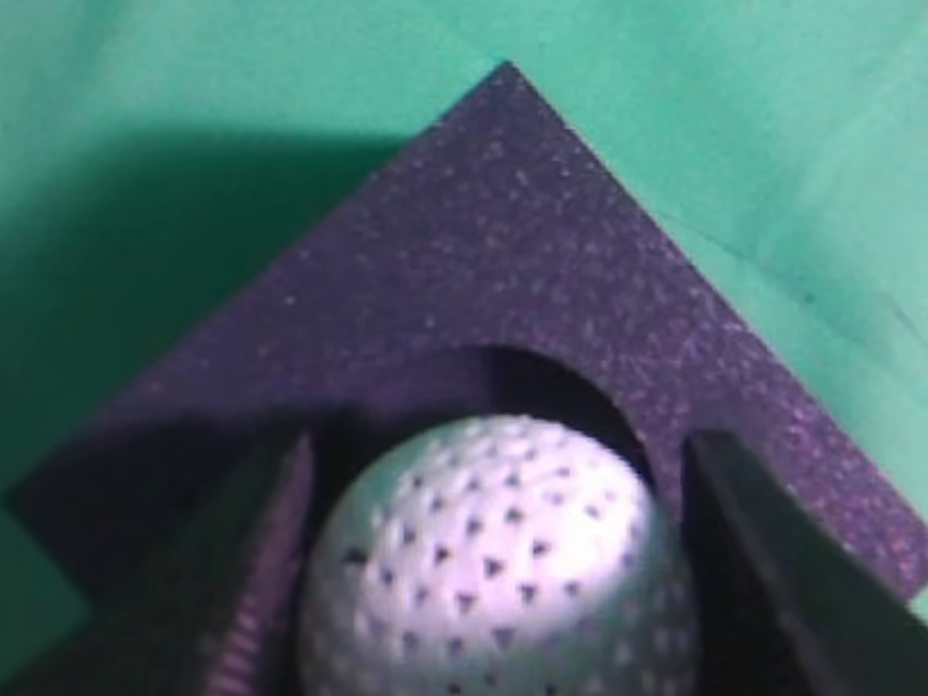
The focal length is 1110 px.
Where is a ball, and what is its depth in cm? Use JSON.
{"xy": [498, 606], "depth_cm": 9.4}
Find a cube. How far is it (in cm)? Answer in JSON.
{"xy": [520, 234], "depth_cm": 13.4}
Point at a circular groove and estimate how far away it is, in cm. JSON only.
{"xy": [509, 370], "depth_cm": 13.1}
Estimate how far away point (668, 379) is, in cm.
13.3
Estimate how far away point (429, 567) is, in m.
0.10
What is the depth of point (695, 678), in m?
0.10
